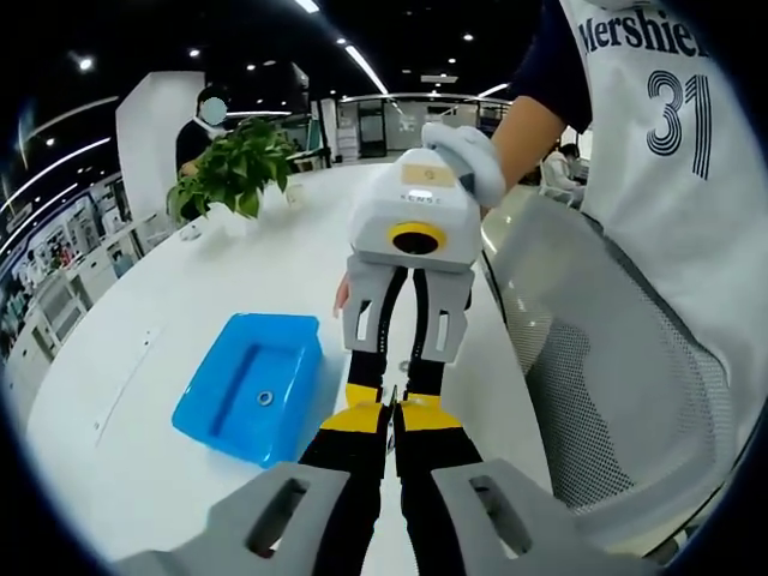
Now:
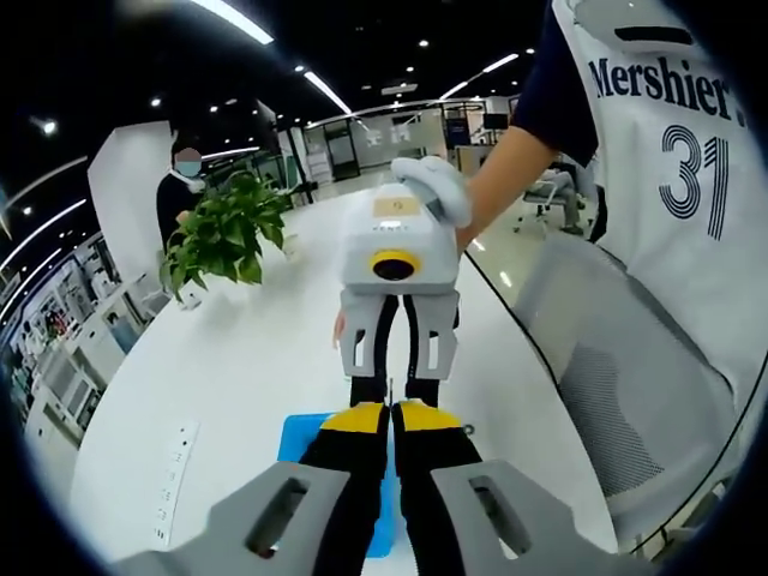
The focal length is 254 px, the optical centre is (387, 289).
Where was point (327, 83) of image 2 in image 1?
[366, 59]
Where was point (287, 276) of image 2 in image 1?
[285, 218]
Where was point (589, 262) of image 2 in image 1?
[567, 225]
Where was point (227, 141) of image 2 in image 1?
[259, 101]
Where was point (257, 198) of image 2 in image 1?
[269, 142]
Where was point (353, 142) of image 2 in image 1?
[385, 123]
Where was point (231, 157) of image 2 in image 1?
[261, 117]
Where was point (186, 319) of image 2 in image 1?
[183, 249]
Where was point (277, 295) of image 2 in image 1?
[273, 233]
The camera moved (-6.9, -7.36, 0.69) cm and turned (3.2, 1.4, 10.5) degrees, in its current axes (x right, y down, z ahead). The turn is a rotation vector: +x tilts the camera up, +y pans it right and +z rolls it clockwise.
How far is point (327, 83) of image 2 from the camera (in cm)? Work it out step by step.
Same point in image 1: (366, 59)
Lens distortion: too large to triangulate
Depth ≈ 344.9 cm
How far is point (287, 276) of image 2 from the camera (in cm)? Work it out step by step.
Same point in image 1: (285, 218)
Lens distortion: too large to triangulate
Depth ≈ 72.8 cm
